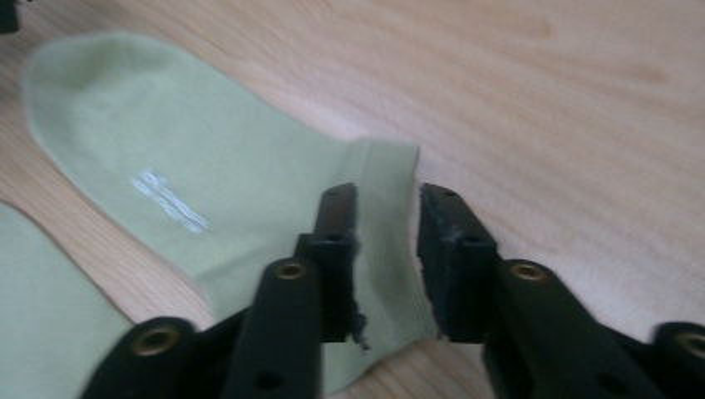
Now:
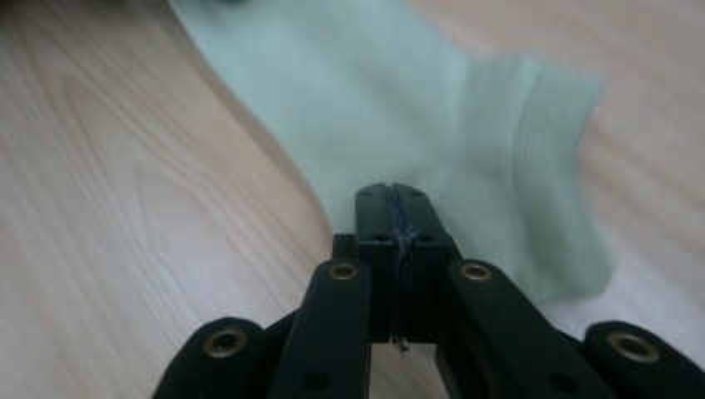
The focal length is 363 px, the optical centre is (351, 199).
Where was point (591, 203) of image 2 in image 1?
hidden
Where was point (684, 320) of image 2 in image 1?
hidden
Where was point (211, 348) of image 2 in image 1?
on the gripper
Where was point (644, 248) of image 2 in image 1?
hidden
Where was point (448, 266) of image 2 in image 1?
on the gripper
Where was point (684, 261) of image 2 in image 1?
hidden
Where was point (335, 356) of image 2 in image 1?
on the gripper
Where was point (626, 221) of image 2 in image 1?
hidden
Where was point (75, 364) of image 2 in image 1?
out of view
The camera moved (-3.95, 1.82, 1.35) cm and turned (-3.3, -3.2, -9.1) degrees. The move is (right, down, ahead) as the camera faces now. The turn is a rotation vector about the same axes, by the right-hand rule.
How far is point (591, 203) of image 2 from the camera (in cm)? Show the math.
Match in image 1: hidden, so can't triangulate
Depth by eye: about 11.7 cm
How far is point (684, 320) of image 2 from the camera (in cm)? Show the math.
Match in image 1: hidden, so can't triangulate
Depth by eye: about 10.4 cm
